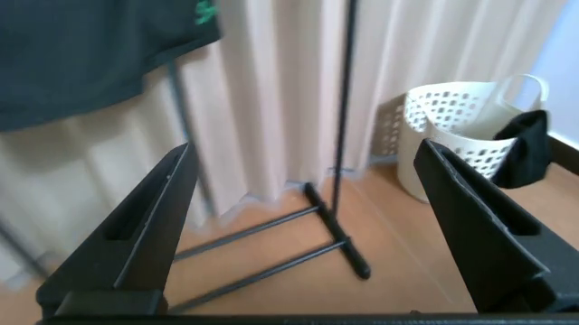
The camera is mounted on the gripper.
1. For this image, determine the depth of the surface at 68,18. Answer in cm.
The surface at 68,18 sits about 36.6cm away.
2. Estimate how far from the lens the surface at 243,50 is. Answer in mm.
It's roughly 715mm from the lens.
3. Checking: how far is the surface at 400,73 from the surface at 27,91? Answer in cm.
Just about 98.0cm.
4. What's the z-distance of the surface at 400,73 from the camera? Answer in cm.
100.6cm or so.
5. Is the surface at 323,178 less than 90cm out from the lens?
No.
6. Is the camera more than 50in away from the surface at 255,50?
No.
